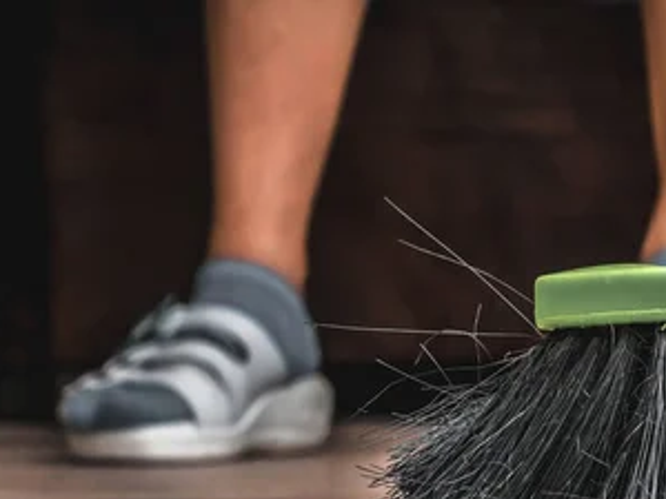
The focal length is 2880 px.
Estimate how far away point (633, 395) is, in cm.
125.8
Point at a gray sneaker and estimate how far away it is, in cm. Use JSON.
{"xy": [196, 393], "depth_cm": 209.4}
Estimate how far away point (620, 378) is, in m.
1.254
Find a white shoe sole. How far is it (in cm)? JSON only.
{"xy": [225, 442], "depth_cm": 212.6}
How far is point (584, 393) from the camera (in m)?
1.260
